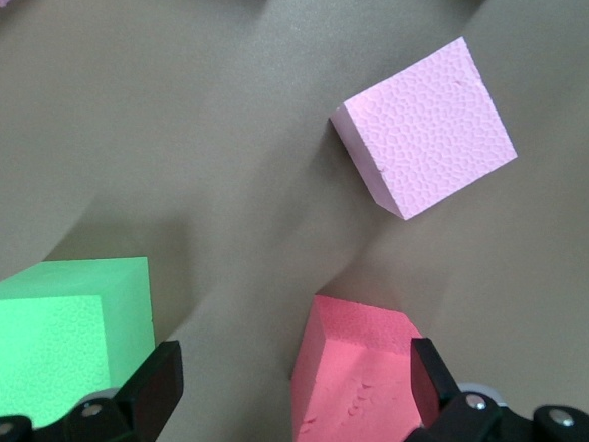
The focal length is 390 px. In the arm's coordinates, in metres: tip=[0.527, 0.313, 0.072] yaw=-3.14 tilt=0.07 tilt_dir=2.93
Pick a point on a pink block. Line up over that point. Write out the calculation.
Pink block: at (423, 133)
Spot straight below the gripper: (294, 285)
Offset right in the image ≈ 0.058 m
Offset up in the image ≈ 0.089 m
Image right, in the arm's axes = (cos(yaw), sin(yaw)) = (cos(-3.14), sin(-3.14)) = (-1.000, -0.002)
Image up, in the arm's axes = (-sin(yaw), cos(yaw)) = (0.002, -1.000)
Move = offset right * image right + offset up * image up = 0.058 * (-1.000, -0.002) + 0.089 * (0.002, -1.000) = (-0.058, -0.089) m
New position = tip + move = (0.527, 0.313) + (-0.058, -0.089) = (0.469, 0.224) m
Distance to move = sqrt((-0.058)^2 + (-0.089)^2) = 0.106 m
Lined up already (within 0.02 m)? 0.106 >= 0.02, so no
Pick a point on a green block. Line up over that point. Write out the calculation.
Green block: at (76, 333)
Spot straight below the gripper: (294, 285)
Offset right in the image ≈ -0.096 m
Offset up in the image ≈ 0.003 m
Image right, in the arm's axes = (cos(yaw), sin(yaw)) = (cos(-3.14), sin(-3.14)) = (-1.000, -0.002)
Image up, in the arm's axes = (-sin(yaw), cos(yaw)) = (0.002, -1.000)
Move = offset right * image right + offset up * image up = -0.096 * (-1.000, -0.002) + 0.003 * (0.002, -1.000) = (0.096, -0.003) m
New position = tip + move = (0.527, 0.313) + (0.096, -0.003) = (0.623, 0.310) m
Distance to move = sqrt(0.096^2 + (-0.003)^2) = 0.096 m
Lined up already (within 0.02 m)? 0.096 >= 0.02, so no
